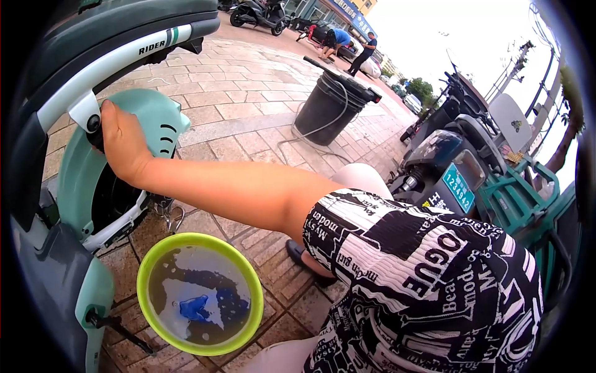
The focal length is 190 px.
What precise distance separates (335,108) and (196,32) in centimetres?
97.5

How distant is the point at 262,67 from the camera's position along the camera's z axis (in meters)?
1.843

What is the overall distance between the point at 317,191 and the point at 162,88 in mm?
1251

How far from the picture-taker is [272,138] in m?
1.098

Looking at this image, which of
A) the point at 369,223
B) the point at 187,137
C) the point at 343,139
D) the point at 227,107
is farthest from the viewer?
the point at 343,139

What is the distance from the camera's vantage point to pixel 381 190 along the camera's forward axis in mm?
431

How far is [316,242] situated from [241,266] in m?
0.393

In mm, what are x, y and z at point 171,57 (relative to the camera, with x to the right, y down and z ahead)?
(-1099, -1036, 1100)

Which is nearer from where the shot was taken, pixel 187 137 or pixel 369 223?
pixel 369 223

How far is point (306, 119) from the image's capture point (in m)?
1.247

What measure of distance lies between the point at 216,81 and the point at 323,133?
90.0 cm

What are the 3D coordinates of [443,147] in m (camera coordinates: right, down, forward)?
(0.616, -0.138, 0.643)

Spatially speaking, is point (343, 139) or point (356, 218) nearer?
point (356, 218)

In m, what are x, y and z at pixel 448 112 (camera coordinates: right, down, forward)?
(1.287, -0.577, 1.215)

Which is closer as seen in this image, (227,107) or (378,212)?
(378,212)

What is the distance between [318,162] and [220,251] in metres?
0.846

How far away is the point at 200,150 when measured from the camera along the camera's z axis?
77.3 cm

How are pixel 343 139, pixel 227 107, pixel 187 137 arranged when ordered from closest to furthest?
pixel 187 137
pixel 227 107
pixel 343 139

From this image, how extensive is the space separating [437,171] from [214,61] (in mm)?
1904

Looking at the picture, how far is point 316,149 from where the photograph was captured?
1.250 m

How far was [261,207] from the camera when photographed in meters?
0.211

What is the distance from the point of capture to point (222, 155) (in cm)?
81.7

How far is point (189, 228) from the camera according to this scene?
1.807 feet
